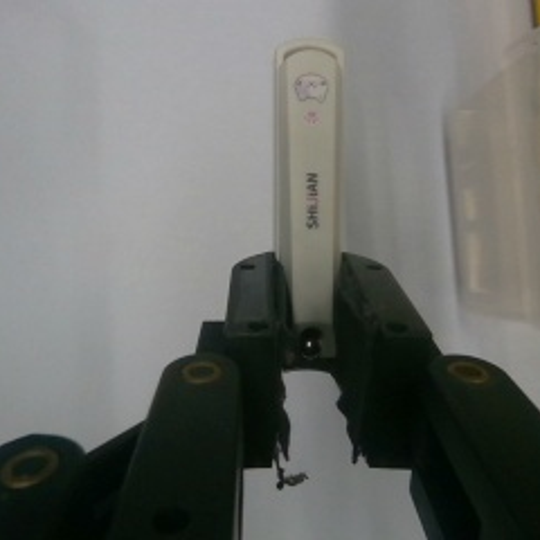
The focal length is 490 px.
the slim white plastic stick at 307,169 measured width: 1.1 cm
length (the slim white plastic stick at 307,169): 5.2 cm
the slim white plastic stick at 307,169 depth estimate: 8.3 cm
